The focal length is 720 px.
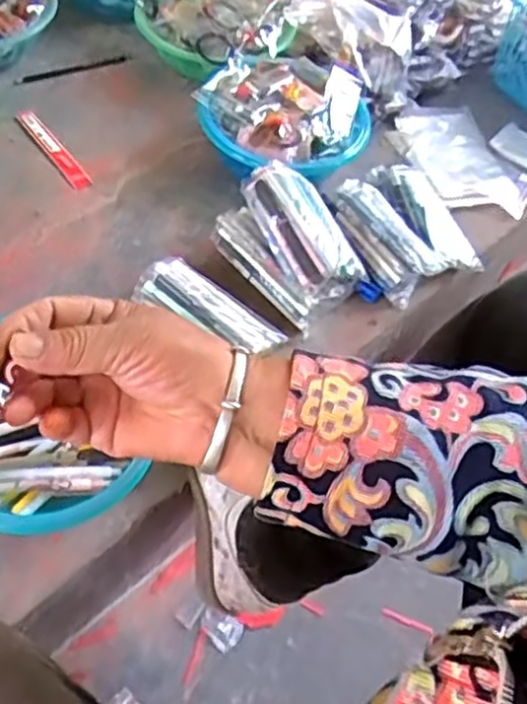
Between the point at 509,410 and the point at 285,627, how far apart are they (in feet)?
1.877

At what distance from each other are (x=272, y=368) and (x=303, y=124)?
2.168 feet

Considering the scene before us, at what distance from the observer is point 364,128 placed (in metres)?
1.012

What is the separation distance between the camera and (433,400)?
0.351 m

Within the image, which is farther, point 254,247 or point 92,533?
point 254,247

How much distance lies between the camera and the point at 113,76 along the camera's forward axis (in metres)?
1.082

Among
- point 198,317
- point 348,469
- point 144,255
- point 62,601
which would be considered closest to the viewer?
point 348,469

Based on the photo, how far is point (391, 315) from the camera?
2.942 ft

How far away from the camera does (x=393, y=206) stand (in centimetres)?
92.4

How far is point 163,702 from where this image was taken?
0.793 meters

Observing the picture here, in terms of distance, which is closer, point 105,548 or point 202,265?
point 105,548

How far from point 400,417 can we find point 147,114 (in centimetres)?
82.8

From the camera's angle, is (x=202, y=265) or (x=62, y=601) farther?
(x=202, y=265)

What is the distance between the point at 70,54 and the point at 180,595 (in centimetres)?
84.1

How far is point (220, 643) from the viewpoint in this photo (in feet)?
2.706

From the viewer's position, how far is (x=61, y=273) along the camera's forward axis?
0.846m

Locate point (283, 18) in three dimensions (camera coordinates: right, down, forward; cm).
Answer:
(3.1, -51.5, 109.7)

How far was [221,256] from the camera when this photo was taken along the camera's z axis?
0.890 m

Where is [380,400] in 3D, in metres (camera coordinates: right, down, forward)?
(0.055, 0.023, 0.347)

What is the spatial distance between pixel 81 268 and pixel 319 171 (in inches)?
12.75

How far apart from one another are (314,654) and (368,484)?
56.3 centimetres

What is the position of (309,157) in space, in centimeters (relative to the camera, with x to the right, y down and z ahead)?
(5.9, -24.9, 91.9)

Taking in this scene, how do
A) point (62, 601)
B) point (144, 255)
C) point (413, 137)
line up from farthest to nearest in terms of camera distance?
1. point (413, 137)
2. point (144, 255)
3. point (62, 601)
